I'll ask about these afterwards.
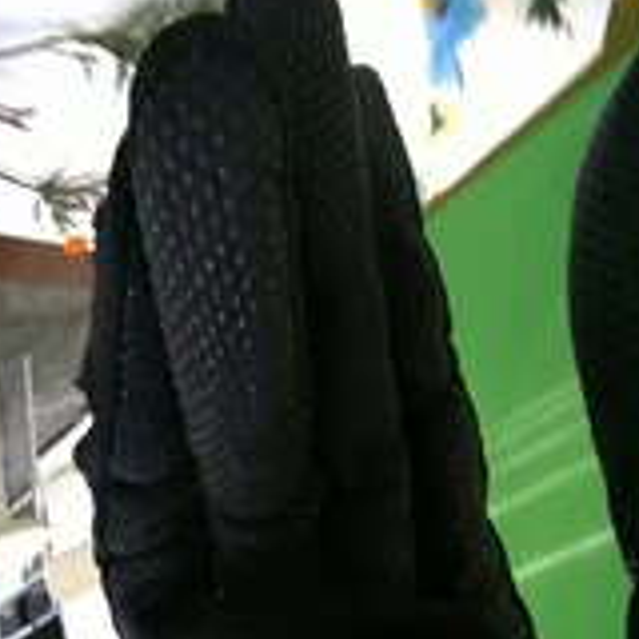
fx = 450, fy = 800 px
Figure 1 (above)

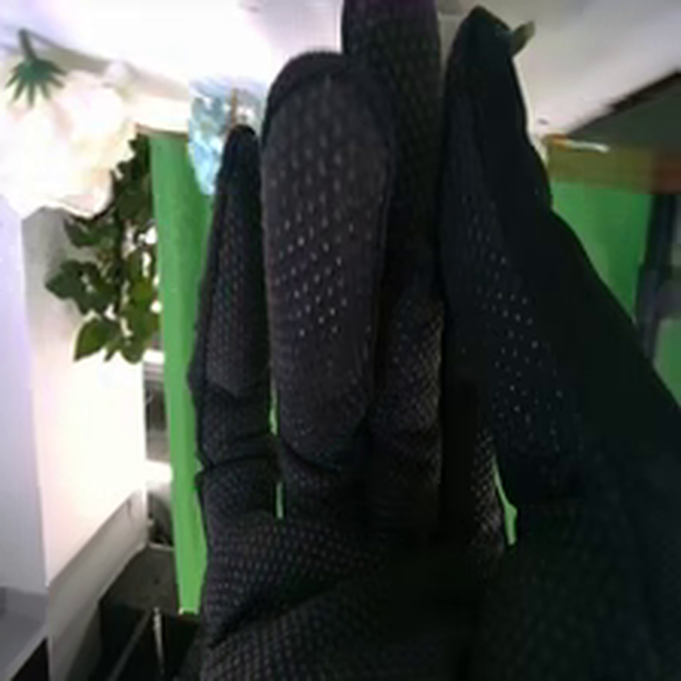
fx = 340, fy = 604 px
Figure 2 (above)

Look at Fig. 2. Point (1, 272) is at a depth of 2309 mm.
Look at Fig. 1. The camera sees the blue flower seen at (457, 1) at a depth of 232 mm.
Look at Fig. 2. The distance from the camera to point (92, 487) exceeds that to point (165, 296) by 1694 mm.
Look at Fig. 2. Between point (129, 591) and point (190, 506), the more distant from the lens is point (129, 591).
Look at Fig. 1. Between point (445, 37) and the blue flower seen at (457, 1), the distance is 12 mm.
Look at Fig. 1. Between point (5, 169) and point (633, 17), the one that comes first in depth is point (5, 169).
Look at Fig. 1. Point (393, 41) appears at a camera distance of 253 mm.
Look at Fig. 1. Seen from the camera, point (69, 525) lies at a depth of 2913 mm.
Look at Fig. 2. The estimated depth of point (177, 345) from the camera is 1284 mm.
